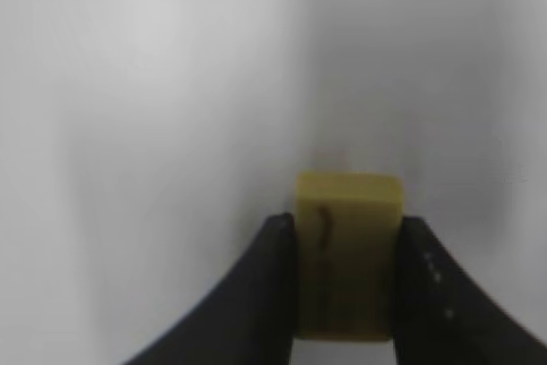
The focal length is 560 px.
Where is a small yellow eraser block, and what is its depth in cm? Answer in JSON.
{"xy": [348, 219], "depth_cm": 10.7}
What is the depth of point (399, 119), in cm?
13.4
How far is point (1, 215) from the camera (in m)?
0.135
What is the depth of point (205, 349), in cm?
7.1
